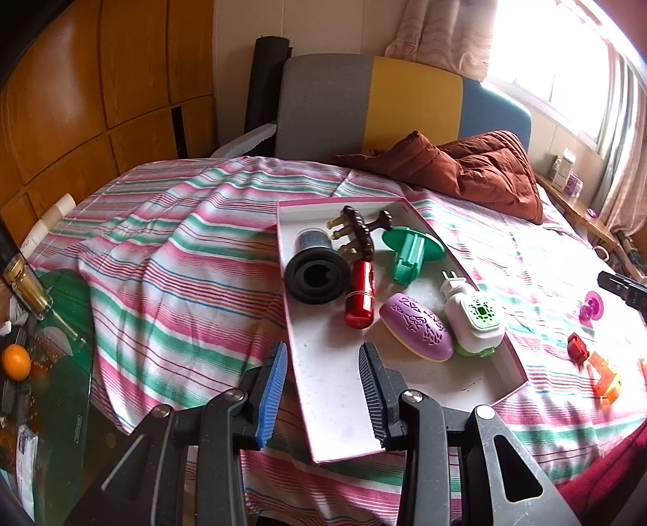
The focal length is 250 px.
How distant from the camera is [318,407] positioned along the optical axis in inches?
6.65

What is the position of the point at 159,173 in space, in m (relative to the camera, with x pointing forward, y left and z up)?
(0.512, 0.429, 0.291)

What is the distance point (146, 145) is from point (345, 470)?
1.19m

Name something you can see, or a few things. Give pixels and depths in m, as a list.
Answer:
- tray [324,389]: 0.179 m

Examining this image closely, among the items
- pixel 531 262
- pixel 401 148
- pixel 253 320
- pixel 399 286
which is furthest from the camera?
pixel 401 148

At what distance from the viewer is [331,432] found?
0.511 feet

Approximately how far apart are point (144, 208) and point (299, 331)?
1.279 feet

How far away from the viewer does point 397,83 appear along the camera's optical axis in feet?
2.32

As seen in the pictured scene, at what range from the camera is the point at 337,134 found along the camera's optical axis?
0.89 m

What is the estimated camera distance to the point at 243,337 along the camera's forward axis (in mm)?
211

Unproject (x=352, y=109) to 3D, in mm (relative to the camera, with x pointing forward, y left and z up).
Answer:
(810, -124, 694)

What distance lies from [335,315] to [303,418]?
0.11m

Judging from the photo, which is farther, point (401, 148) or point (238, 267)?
point (401, 148)

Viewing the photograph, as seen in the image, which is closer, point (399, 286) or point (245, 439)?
point (245, 439)

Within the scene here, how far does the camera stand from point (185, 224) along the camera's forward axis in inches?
12.43

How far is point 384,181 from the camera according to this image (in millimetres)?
454

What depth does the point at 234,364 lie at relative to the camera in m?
0.19

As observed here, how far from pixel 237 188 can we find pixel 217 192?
0.04 metres
